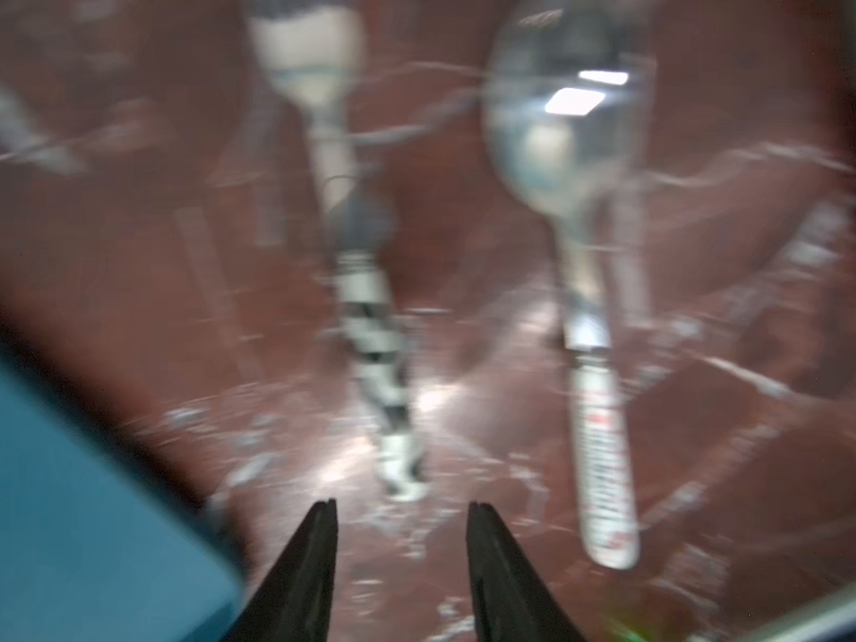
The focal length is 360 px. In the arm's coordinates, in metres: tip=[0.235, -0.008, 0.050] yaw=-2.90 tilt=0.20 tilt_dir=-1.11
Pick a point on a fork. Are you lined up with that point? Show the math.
Fork: pixel (306, 34)
Where the gripper would land: (405, 449)
Gap right in the image ≈ -0.028 m
Gap up in the image ≈ 0.116 m
Image right, in the arm's axes = (cos(yaw), sin(yaw)) = (cos(-2.90), sin(-2.90)) = (-0.971, -0.239)
Image up, in the arm's axes = (-sin(yaw), cos(yaw)) = (0.239, -0.971)
Move = gap right * image right + gap up * image up = -0.028 * (-0.971, -0.239) + 0.116 * (0.239, -0.971) = (0.055, -0.106) m
Goal = tip + move = (0.235, -0.008) + (0.055, -0.106) = (0.290, -0.114) m
Distance to move = sqrt(0.055^2 + (-0.106)^2) = 0.119 m
Lined up (within 0.02 m)? 0.119 >= 0.02, so no
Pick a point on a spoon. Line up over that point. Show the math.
Spoon: pixel (537, 132)
Where the gripper would land: (405, 449)
Gap right in the image ≈ 0.034 m
Gap up in the image ≈ 0.093 m
Image right, in the arm's axes = (cos(yaw), sin(yaw)) = (cos(-2.90), sin(-2.90)) = (-0.971, -0.239)
Image up, in the arm's axes = (-sin(yaw), cos(yaw)) = (0.239, -0.971)
Move = gap right * image right + gap up * image up = 0.034 * (-0.971, -0.239) + 0.093 * (0.239, -0.971) = (-0.011, -0.098) m
Goal = tip + move = (0.235, -0.008) + (-0.011, -0.098) = (0.224, -0.106) m
Distance to move = sqrt((-0.011)^2 + (-0.098)^2) = 0.099 m
Lined up to begin with (within 0.02 m)? 0.099 >= 0.02, so no
